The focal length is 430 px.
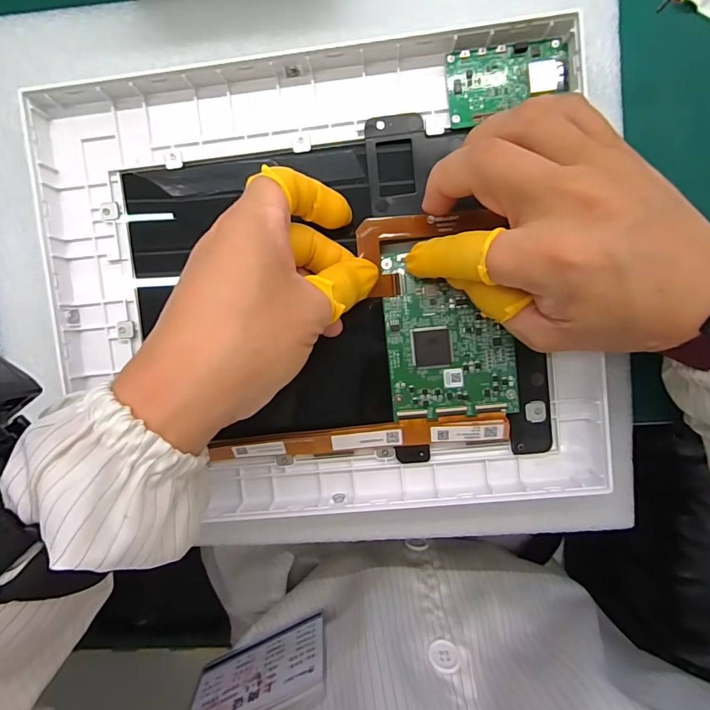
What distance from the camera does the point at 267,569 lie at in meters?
0.409

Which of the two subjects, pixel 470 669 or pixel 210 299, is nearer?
pixel 210 299

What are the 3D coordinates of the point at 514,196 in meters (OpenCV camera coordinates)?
(0.065, -0.064, 0.172)

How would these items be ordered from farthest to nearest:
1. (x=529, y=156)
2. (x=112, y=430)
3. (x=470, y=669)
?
1. (x=470, y=669)
2. (x=529, y=156)
3. (x=112, y=430)

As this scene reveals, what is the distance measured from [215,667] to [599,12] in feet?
1.588

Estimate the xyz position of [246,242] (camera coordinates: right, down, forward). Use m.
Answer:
(-0.043, -0.045, 0.171)

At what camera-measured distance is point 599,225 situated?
162 millimetres

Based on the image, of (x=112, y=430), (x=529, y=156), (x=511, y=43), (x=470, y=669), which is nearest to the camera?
(x=112, y=430)

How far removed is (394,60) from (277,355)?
7.14 inches

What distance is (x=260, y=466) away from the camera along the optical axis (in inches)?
10.43

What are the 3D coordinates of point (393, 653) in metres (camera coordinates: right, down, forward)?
(0.023, 0.177, 0.259)

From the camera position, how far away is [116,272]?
0.261m

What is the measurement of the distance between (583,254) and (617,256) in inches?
0.57

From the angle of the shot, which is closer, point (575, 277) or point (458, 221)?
point (575, 277)

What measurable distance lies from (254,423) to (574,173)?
240 millimetres

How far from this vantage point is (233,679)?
0.299 metres

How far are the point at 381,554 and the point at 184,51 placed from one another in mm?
372

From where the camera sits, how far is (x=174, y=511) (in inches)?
6.56

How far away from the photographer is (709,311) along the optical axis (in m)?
0.174

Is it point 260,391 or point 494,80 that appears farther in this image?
point 494,80

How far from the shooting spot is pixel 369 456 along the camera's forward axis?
0.256m

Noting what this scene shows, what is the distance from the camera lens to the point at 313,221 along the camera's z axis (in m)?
0.223

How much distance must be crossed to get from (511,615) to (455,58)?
1.183 ft
